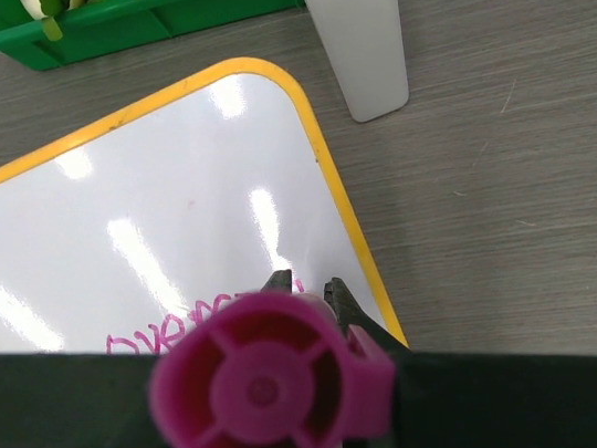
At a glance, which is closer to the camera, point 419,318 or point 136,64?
point 419,318

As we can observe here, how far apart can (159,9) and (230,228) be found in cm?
27.6

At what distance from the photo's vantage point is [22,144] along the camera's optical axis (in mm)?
443

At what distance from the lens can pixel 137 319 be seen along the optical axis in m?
0.198

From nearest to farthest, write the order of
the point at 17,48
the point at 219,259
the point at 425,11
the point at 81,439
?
the point at 81,439 < the point at 219,259 < the point at 425,11 < the point at 17,48

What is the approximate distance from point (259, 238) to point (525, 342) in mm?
193

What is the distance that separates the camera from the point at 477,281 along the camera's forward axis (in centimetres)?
28.2

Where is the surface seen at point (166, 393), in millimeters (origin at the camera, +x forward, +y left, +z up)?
(35, 11, -14)

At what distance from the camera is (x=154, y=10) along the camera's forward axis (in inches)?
14.51

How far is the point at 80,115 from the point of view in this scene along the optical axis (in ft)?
1.406

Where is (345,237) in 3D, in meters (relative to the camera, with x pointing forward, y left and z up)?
(0.176, -0.019, -0.005)

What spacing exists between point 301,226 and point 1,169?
12.6cm

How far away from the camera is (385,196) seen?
1.034ft

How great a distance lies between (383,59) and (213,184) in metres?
0.151

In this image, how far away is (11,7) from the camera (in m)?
0.438

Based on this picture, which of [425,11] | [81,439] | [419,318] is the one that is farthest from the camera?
[425,11]

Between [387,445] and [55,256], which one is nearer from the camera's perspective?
[387,445]

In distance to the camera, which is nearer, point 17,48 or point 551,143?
point 551,143

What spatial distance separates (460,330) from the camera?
27.7 centimetres

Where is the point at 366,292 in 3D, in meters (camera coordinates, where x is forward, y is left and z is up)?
(0.182, -0.029, -0.029)

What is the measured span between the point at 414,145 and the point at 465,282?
0.106 metres

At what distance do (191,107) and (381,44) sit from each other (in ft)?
0.453

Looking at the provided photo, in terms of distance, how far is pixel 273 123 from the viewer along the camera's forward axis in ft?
0.546
